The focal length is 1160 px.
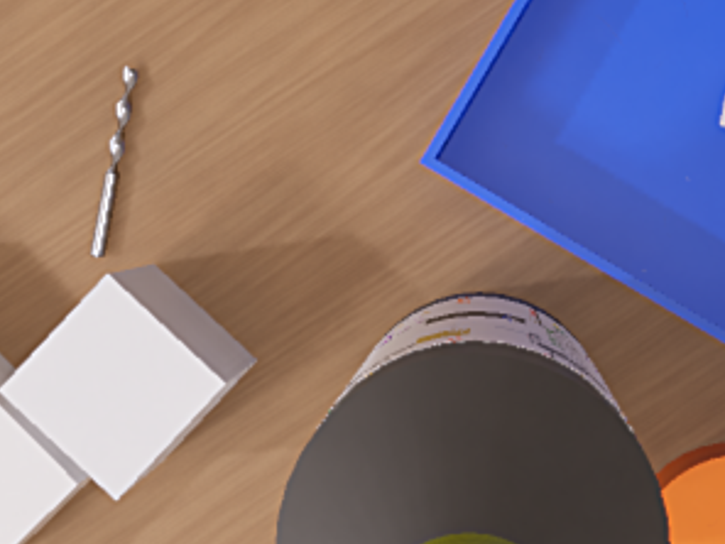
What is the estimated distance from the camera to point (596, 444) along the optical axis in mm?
194

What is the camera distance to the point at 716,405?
0.32 meters

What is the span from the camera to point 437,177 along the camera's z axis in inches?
12.67

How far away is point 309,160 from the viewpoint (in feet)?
1.07

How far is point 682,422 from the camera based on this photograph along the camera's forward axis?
1.047ft

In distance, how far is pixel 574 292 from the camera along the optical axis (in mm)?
320
